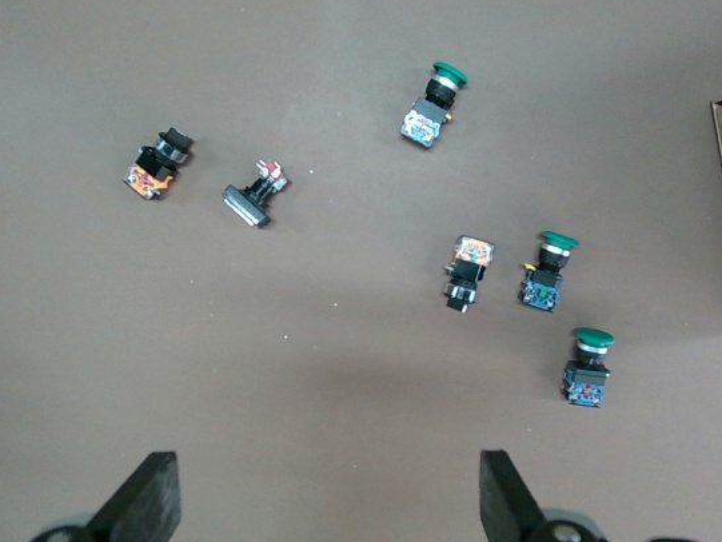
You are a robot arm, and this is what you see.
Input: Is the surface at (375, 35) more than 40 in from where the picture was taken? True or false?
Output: false
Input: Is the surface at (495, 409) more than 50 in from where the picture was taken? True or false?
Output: false
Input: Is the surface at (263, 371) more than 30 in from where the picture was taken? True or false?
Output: false
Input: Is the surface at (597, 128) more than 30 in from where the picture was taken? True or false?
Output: false
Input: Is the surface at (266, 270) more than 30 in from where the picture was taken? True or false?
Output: false
